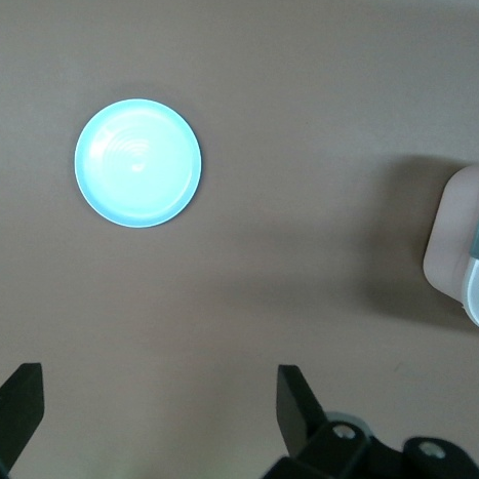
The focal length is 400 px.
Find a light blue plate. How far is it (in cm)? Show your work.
Position in the image: (136, 156)
Opposite edges: (137, 100), (137, 227)
Span in pixels = 227 - 100 = 127 px
Real span ≈ 18.5 cm
Distance = focal length * real span / span in pixels = 400 * 18.5 / 127 = 58.3 cm
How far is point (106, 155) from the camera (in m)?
0.593
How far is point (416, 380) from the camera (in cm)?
65.3
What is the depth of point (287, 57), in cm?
57.7
